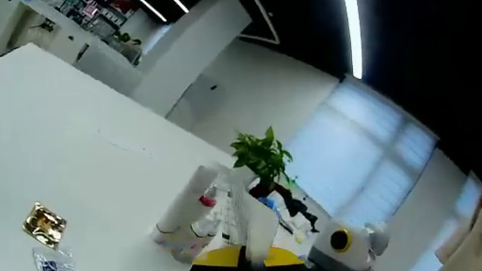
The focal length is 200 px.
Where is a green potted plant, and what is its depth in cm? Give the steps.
Position in the image: (265, 155)
Edge pixels: (248, 134), (275, 184)
Apparent span = √((275 - 248)² + (184 - 134)²) = 57 px
Actual span ≈ 33.5 cm
Distance from the camera = focal length × actual span / apparent span = 200 × 33.5 / 57 = 117.5 cm
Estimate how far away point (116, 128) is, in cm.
59.3
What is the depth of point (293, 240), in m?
0.96
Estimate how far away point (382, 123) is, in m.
2.03
